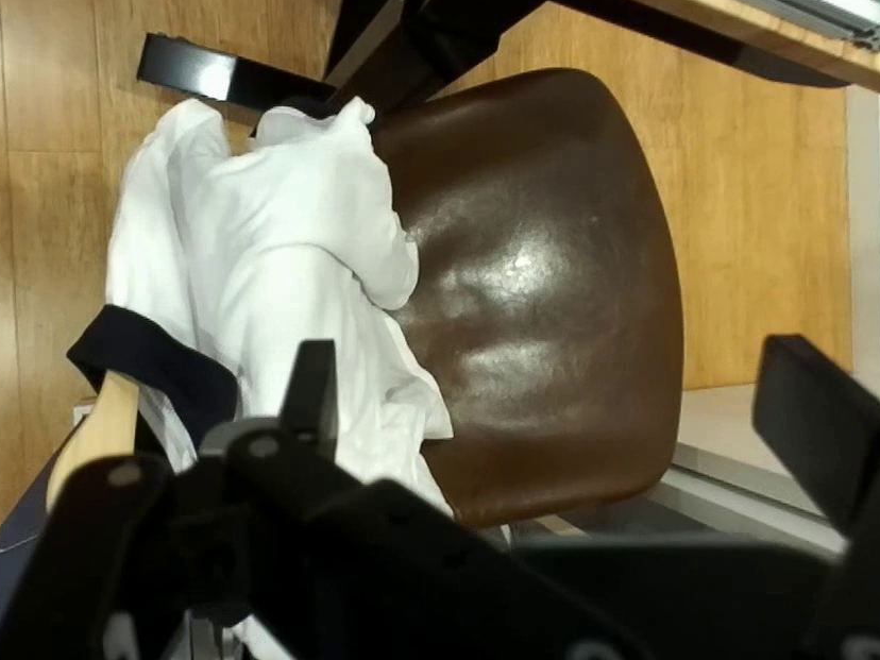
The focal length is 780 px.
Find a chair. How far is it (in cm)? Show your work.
Location: (552, 289)
Opposite edges: (493, 81), (580, 507)
Size in the image = √((580 − 493)² + (507 − 81)²) = 435 px
Real size ≈ 54.3 cm
Depth = focal length × real size / size in the image = 780 × 54.3 / 435 = 97.4 cm
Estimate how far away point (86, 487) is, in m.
0.106
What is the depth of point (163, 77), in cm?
117.6
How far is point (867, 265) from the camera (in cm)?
164.5
